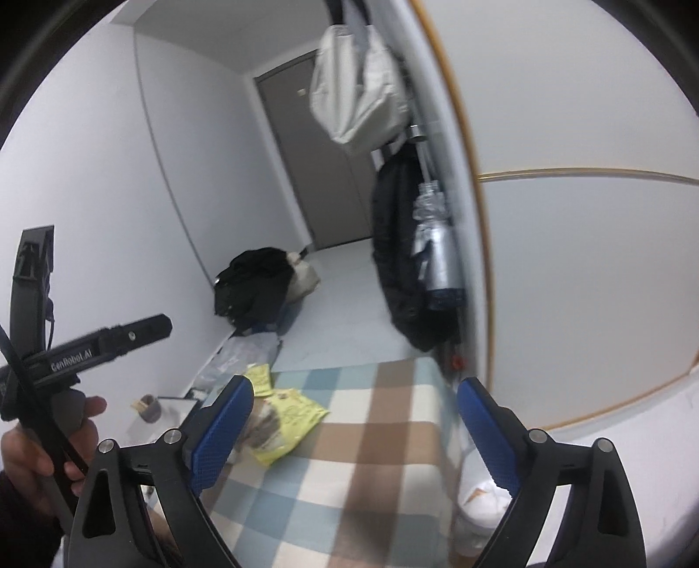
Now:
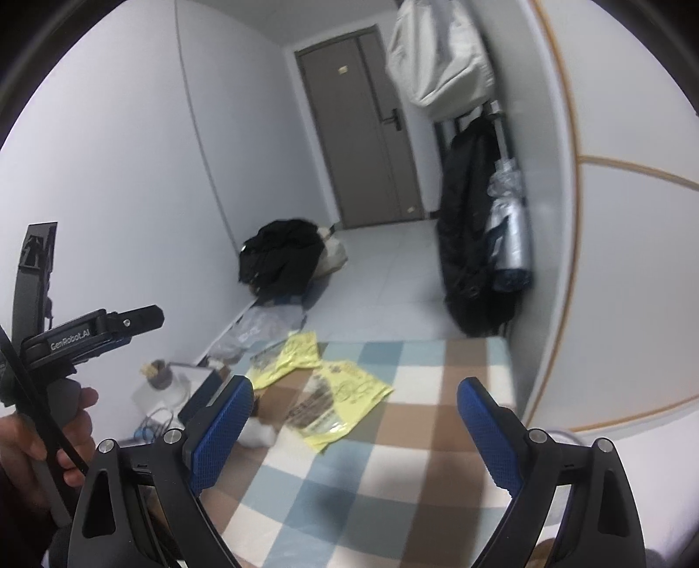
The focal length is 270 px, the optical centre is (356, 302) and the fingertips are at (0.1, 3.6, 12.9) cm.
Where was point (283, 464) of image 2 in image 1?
[243, 477]
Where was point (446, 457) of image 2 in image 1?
[370, 469]
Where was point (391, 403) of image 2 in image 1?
[327, 423]
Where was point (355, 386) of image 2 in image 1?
[297, 410]
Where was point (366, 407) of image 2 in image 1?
[304, 428]
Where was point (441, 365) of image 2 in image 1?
[372, 386]
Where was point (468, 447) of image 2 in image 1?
[388, 460]
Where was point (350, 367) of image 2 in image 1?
[295, 394]
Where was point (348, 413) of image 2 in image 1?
[290, 434]
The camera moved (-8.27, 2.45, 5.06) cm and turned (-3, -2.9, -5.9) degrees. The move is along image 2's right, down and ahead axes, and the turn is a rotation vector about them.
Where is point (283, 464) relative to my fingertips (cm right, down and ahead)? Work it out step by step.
Match in image 1: (243, 477)
Lens distortion: too large to triangulate
Depth ≈ 26.8 cm
Right of the camera ≈ -8.6 cm
Down from the camera ≈ 19.0 cm
Offset = (right, down, depth) - fingertips = (-8.6, 19.0, 26.8) - (0.1, 3.6, 12.9) = (-8.7, 15.4, 13.9) cm
Would the fingertips close on that exact spot? no
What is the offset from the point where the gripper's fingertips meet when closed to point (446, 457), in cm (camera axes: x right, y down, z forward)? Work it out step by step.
Match in image 1: (370, 469)
Lens distortion: too large to triangulate
Depth ≈ 23.3 cm
Right of the camera ≈ 9.2 cm
Down from the camera ≈ 15.8 cm
Offset = (right, down, depth) - fingertips = (9.2, 15.8, 23.3) - (0.1, 3.6, 12.9) = (9.1, 12.2, 10.4) cm
Would the fingertips close on that exact spot? no
